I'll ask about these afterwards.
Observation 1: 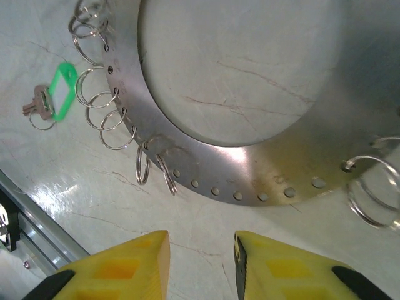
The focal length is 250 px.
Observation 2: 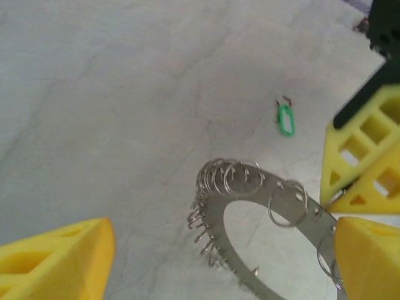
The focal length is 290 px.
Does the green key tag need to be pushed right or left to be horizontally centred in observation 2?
left
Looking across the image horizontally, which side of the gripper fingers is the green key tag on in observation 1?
left
